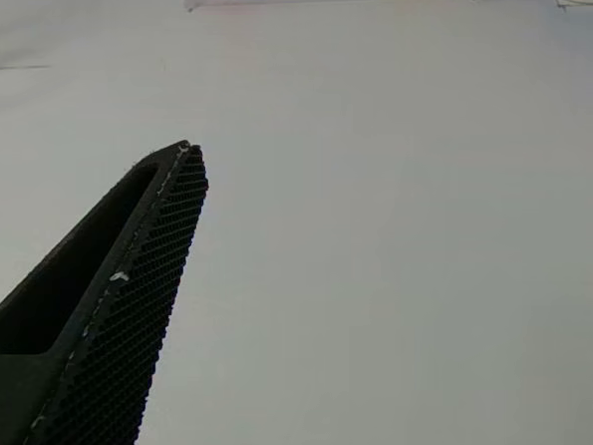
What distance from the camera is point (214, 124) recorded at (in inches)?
15.83

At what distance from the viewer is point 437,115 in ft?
1.24

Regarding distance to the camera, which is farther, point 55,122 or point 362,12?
point 362,12

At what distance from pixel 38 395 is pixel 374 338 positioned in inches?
7.87

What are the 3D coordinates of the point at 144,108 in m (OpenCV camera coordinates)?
(-0.094, -0.073, 0.427)

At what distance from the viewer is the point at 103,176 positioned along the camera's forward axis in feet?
1.24

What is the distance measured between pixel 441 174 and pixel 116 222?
25.4 centimetres

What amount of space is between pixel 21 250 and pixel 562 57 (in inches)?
13.42

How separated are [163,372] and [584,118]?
0.866 ft

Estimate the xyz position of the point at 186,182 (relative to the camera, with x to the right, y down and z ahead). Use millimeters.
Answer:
(-19, -7, 120)

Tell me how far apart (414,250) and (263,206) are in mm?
84

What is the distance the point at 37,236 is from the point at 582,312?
26.1 cm

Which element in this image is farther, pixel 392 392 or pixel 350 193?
pixel 350 193

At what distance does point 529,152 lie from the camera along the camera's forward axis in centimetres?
34.0

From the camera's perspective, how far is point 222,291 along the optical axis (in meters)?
0.30

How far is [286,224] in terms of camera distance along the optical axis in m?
0.32

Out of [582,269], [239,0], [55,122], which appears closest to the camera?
[582,269]

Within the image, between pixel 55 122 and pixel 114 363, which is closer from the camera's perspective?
pixel 114 363

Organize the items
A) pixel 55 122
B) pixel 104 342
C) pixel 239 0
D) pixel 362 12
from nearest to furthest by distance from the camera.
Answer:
pixel 104 342, pixel 55 122, pixel 362 12, pixel 239 0

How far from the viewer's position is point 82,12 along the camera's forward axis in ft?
1.83

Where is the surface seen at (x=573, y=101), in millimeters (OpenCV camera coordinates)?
(168, -73, 371)

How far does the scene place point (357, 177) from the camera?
345 mm

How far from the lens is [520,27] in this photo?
1.474ft
